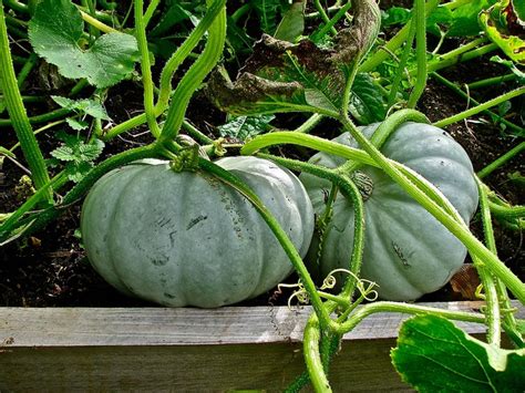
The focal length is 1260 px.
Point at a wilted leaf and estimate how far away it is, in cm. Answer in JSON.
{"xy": [277, 80], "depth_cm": 145.4}
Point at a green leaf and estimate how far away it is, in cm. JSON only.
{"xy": [82, 106], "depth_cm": 164.8}
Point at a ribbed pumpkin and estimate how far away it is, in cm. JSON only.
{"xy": [194, 230], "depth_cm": 153.3}
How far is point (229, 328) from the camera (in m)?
1.574
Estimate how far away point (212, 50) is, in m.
1.447
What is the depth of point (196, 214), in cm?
153.6
